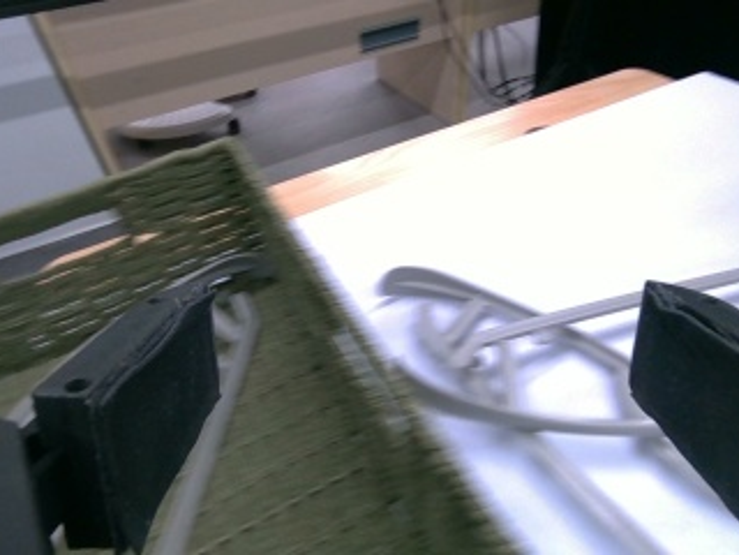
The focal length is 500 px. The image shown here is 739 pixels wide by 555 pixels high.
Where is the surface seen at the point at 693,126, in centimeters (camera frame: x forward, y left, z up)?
(53.8, -35.3, 16.5)

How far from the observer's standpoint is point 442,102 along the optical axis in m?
1.864

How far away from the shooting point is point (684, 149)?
506mm

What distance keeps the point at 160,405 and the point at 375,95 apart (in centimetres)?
212.1

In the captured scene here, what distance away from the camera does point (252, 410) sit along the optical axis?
0.306 metres

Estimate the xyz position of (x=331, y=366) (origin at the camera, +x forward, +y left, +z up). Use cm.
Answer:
(29.4, 2.2, -5.2)

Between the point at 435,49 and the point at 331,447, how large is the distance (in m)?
1.770

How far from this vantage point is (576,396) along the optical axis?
305 millimetres

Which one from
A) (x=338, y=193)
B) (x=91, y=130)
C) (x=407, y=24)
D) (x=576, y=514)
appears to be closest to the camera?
(x=576, y=514)

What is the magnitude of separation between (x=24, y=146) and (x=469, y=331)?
126.4 cm

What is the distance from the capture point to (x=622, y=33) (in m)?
1.336

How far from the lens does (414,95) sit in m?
2.003

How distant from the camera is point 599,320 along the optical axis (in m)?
0.350

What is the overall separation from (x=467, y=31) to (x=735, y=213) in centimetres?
146.0

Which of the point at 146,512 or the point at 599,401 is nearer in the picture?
the point at 146,512

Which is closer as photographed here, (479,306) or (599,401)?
(599,401)

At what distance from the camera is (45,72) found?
1.127m

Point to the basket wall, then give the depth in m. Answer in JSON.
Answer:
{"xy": [169, 218], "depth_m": 0.338}
